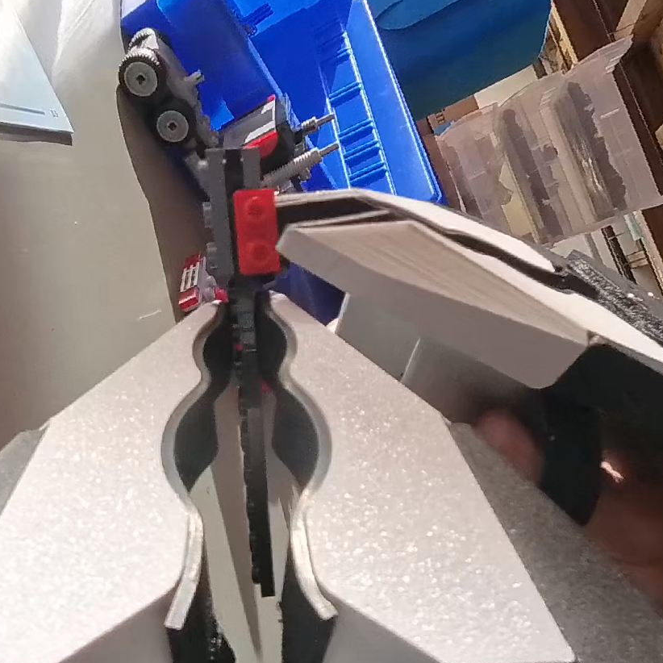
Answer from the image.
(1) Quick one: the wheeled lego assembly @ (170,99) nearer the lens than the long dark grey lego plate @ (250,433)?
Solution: no
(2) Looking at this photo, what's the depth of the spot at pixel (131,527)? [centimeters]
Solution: 7.5
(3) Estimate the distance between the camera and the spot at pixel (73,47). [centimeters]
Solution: 25.6
